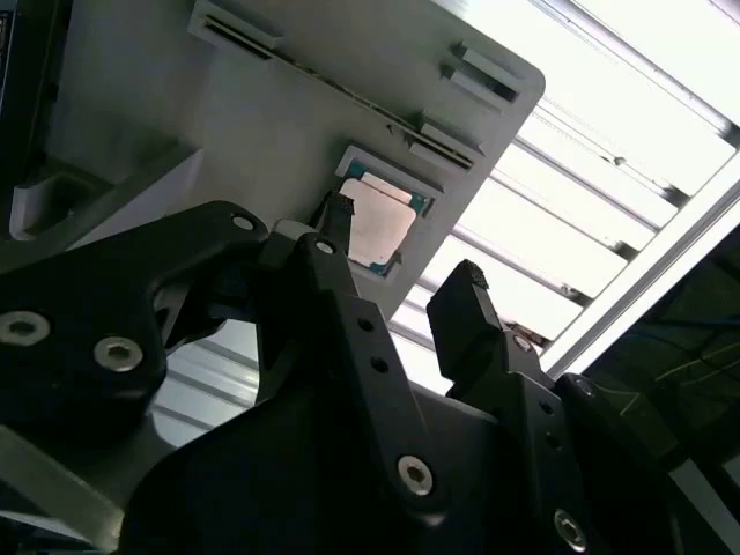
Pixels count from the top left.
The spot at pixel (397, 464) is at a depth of 6 cm.
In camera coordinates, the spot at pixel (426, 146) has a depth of 22 cm.
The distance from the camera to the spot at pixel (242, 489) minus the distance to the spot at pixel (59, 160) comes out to -19 cm.
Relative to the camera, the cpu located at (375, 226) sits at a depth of 25 cm.
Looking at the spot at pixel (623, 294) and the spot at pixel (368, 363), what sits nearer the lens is the spot at pixel (368, 363).
